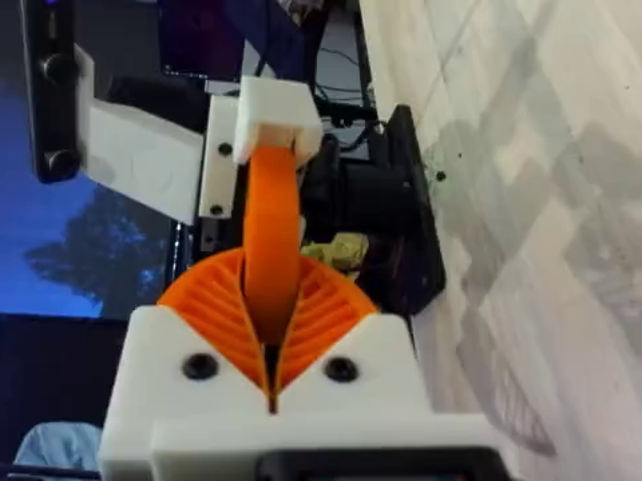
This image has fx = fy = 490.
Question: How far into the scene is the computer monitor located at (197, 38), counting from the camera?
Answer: ~196.1cm.

